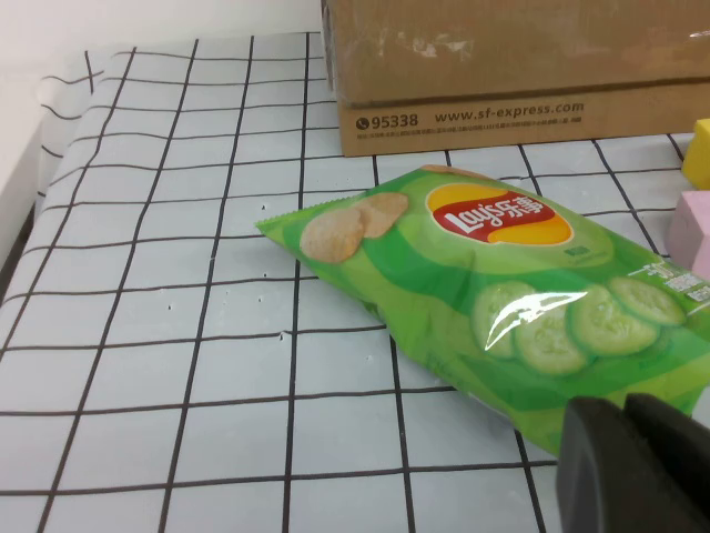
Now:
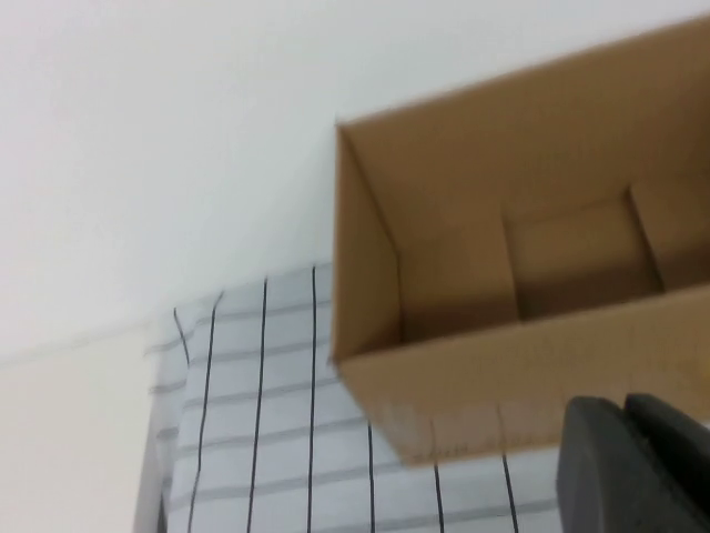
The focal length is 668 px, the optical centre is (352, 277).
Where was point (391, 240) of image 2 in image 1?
out of view
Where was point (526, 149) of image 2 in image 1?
out of view
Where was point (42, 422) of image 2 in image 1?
out of view
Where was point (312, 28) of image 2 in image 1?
out of view
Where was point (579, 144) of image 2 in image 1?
out of view
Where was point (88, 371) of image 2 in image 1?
out of view
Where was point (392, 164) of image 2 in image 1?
out of view
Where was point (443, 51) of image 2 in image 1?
out of view
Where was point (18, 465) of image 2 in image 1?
out of view
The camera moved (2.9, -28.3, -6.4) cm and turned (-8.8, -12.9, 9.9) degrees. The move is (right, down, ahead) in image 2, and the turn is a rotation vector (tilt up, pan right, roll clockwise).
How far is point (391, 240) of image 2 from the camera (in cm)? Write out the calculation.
Match in image 1: out of view, so can't triangulate
Depth ~ 56.5 cm
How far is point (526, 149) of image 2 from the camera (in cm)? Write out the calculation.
Match in image 1: out of view, so can't triangulate
Depth ~ 50.5 cm
